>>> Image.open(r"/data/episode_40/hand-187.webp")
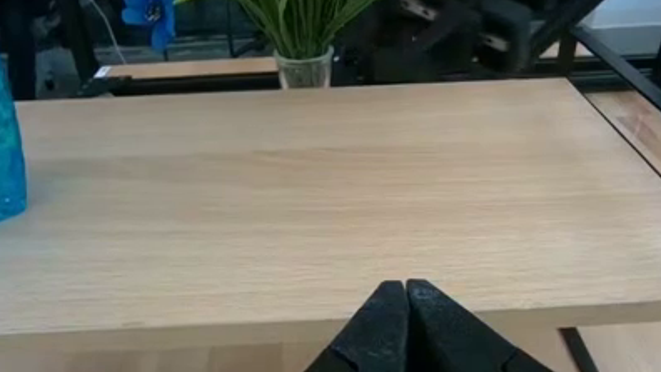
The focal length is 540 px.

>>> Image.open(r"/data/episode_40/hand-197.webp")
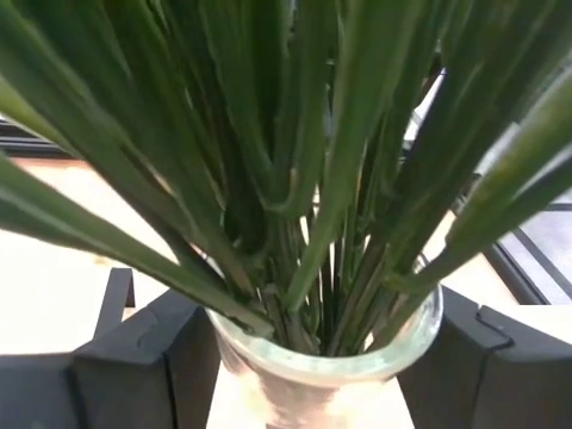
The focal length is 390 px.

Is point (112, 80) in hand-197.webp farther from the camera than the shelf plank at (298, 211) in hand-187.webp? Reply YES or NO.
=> NO
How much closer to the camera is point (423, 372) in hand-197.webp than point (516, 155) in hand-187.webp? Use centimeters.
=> 19.5 centimeters
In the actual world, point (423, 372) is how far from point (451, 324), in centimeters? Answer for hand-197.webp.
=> 1.6 centimeters
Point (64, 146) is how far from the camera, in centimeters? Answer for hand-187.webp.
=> 29.9 centimeters
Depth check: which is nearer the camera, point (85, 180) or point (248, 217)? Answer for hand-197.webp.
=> point (248, 217)
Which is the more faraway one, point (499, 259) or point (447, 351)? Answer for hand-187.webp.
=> point (499, 259)
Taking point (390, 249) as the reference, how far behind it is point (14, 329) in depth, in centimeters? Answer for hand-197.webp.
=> 26.5 centimeters
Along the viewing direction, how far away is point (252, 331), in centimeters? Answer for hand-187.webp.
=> 19.0 centimeters
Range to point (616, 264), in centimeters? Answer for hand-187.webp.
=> 20.5 centimeters
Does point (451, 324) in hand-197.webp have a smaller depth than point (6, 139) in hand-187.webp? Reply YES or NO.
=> YES
